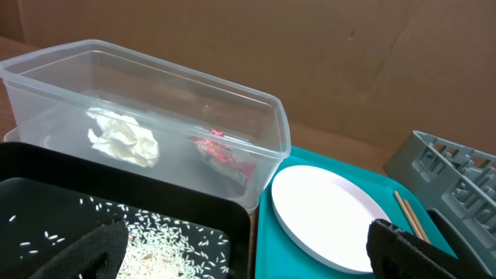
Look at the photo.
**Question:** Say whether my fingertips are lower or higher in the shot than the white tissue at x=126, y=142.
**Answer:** lower

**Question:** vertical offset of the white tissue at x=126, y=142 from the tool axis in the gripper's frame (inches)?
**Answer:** 2.0 inches down

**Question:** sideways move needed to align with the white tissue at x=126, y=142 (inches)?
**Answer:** 5.2 inches left

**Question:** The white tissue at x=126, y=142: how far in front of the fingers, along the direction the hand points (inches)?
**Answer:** 6.8 inches

